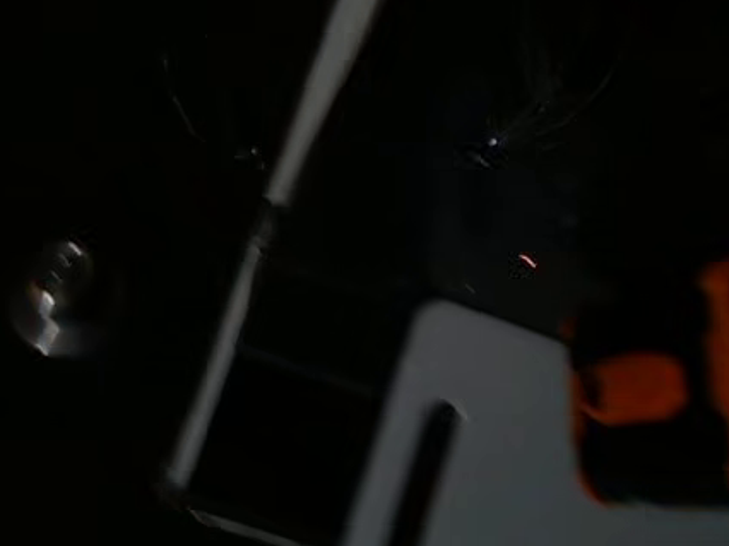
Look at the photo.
<question>Can you see whether pixel (468, 430) or pixel (716, 269) is farther from the camera?</question>
<answer>pixel (468, 430)</answer>
<question>Find how much deeper pixel (425, 517) is than pixel (620, 392) in this image. Answer in millimetres. Leave out the unit.</question>
<answer>98</answer>
<question>Taking depth into account, what's the distance between pixel (620, 392) and pixel (425, 517)? Answer in millimetres. Leave out the unit.</question>
<answer>146</answer>
<question>distance camera pixel (428, 504)
Answer in millimetres. Leave out the unit.</question>
<answer>373</answer>
<question>I want to know how far pixel (423, 360) is from the camera. Answer in millimetres. Leave out the unit.</question>
<answer>372</answer>
<question>How far into the scene is pixel (481, 442), counting from the camera? Answer in millimetres. Leave out the unit.</question>
<answer>372</answer>
